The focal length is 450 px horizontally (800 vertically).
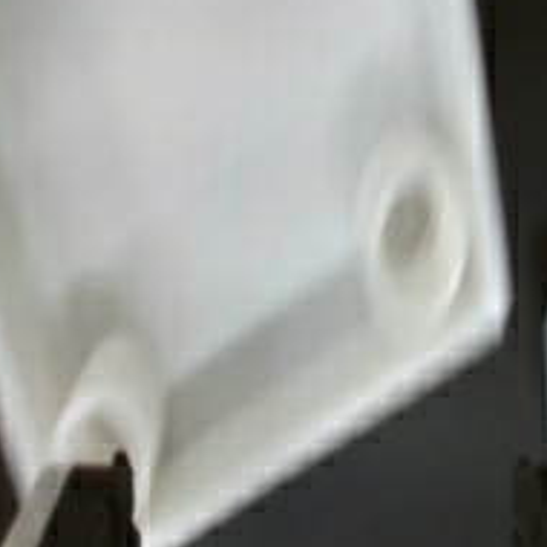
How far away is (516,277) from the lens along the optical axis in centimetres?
19.8

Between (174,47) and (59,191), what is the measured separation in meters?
0.057

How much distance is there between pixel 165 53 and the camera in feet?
0.596

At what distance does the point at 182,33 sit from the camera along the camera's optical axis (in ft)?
0.593

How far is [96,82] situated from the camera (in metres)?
0.182

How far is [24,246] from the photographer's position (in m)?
0.189

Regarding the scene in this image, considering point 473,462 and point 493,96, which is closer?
point 493,96

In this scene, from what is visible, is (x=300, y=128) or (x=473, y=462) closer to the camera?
(x=300, y=128)

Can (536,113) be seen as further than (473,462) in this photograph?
No

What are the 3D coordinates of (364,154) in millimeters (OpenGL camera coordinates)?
(38, 28, -190)

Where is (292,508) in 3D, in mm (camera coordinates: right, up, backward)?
(9, -60, -210)

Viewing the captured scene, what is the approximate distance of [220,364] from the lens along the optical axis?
202mm

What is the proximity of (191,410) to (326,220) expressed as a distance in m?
0.076

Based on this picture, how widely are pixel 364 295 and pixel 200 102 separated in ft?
0.276

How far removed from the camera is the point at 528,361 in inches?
8.06

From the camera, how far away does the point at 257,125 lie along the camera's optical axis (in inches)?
7.39

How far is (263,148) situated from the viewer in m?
0.189

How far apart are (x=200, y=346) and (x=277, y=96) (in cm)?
6.9

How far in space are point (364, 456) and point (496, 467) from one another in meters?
0.065

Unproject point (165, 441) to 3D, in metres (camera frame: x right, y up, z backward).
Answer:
(-0.048, -0.042, -0.205)

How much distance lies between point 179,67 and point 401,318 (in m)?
0.109
